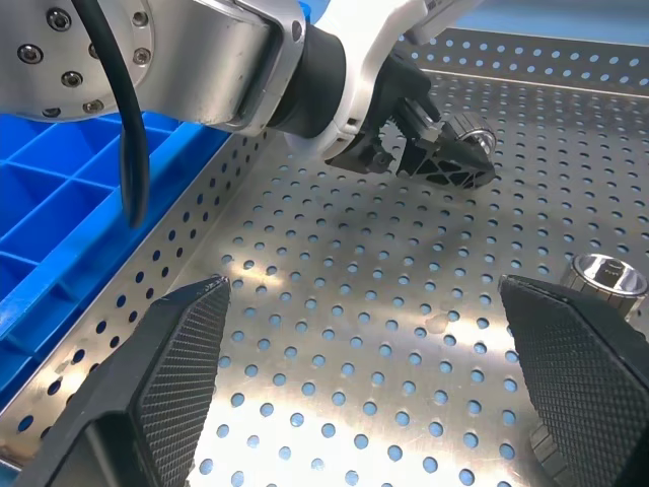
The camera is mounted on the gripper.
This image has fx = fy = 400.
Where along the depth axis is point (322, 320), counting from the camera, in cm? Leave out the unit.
23.2
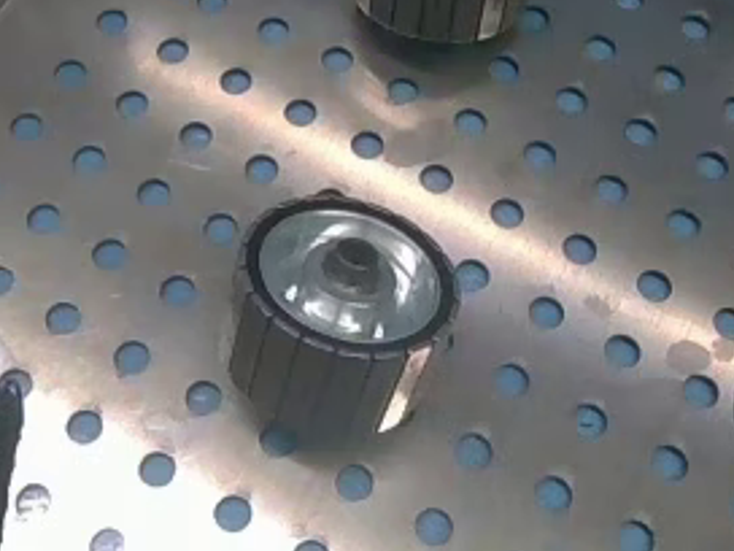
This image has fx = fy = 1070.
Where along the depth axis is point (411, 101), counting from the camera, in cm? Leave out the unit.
24.3
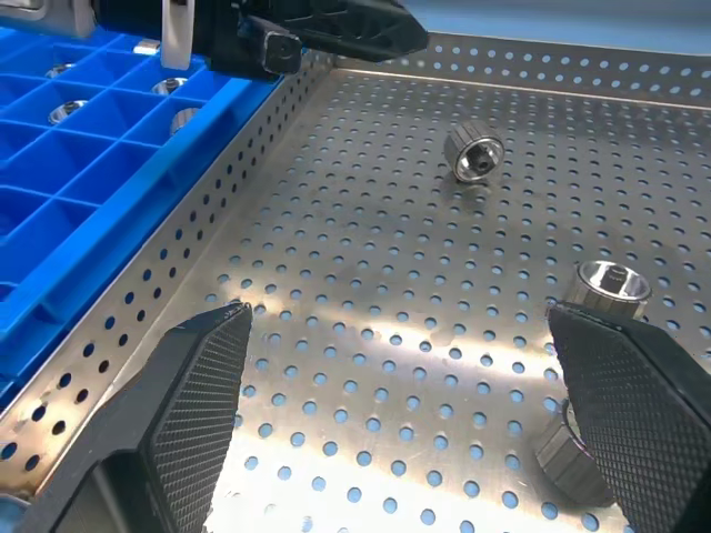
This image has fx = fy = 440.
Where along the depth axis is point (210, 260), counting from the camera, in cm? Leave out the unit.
28.6
